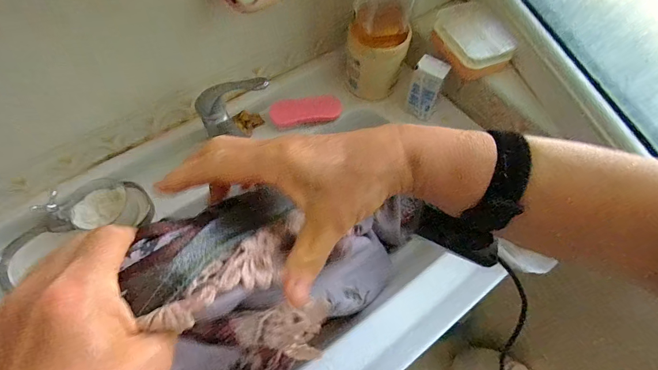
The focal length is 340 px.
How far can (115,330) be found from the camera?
0.157m

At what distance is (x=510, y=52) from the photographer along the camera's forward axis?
54.8 cm

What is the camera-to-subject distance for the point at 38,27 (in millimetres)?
445

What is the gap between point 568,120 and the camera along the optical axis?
1.639 ft

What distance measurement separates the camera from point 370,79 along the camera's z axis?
0.633m

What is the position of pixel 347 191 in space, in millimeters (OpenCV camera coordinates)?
(11, 4, 207)

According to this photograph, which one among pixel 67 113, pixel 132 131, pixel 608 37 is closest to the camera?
pixel 608 37

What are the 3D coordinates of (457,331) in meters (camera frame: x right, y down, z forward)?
(0.419, 0.475, 1.122)

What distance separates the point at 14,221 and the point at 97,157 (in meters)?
0.146

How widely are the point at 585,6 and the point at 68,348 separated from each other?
2.119ft

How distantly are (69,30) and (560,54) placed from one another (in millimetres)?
701

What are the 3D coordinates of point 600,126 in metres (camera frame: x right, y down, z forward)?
(0.364, -0.079, 0.463)

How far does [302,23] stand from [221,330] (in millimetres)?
578

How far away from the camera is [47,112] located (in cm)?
49.0

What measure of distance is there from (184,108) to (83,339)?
0.499 meters

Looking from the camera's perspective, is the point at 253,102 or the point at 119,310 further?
the point at 253,102

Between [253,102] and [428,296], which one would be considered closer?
[428,296]

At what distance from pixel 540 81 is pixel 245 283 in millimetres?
553

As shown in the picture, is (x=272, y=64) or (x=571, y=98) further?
(x=272, y=64)

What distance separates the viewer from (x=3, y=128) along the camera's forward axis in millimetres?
464

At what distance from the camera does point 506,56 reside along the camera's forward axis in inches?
21.58

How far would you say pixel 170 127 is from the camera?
1.948ft

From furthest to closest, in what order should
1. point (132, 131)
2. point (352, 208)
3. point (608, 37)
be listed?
point (132, 131) > point (608, 37) > point (352, 208)
